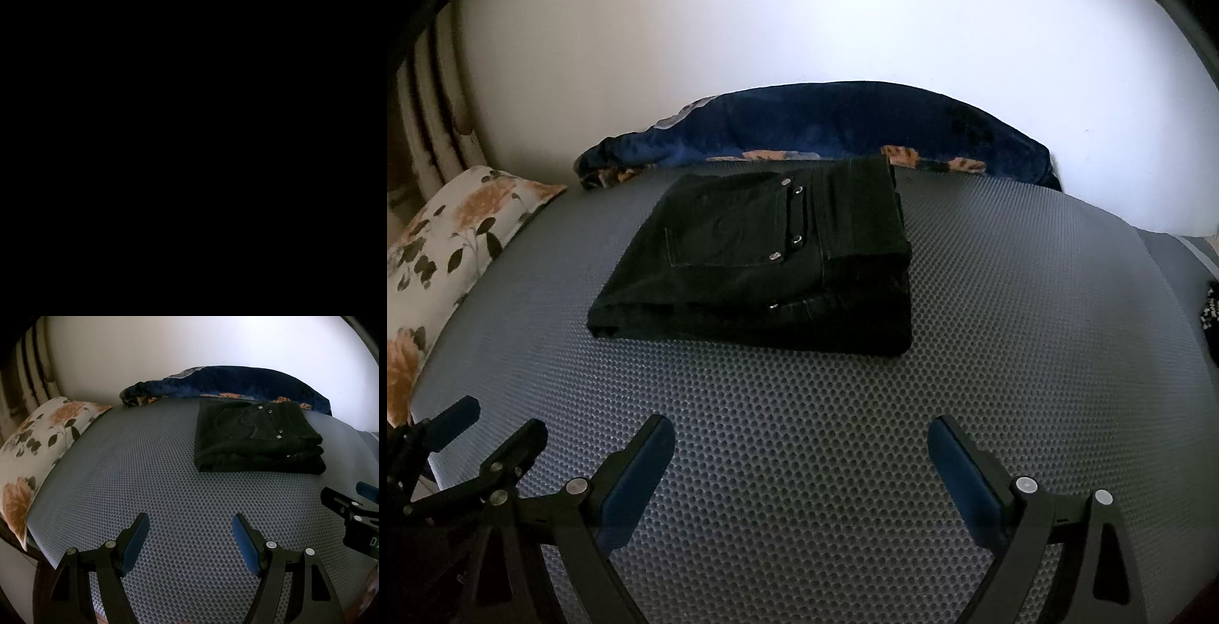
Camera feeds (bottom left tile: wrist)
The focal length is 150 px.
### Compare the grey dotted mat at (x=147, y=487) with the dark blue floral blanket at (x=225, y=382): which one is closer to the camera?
the grey dotted mat

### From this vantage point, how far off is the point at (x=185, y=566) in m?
about 0.147m

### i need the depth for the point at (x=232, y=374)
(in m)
about 0.366m

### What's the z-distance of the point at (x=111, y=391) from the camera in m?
about 0.560m

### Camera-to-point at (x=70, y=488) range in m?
about 0.256m

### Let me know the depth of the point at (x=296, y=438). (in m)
about 0.209m

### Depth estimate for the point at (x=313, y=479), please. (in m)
about 0.194m

